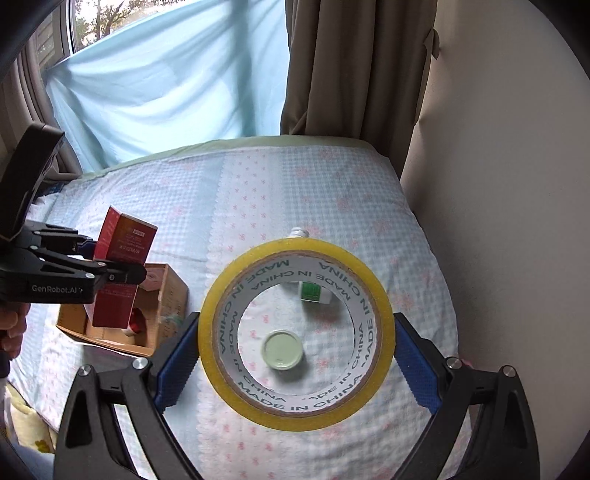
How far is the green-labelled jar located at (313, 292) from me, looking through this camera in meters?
About 0.373 meters
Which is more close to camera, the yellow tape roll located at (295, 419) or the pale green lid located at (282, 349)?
The yellow tape roll
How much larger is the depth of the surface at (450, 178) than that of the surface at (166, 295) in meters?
About 0.203 meters
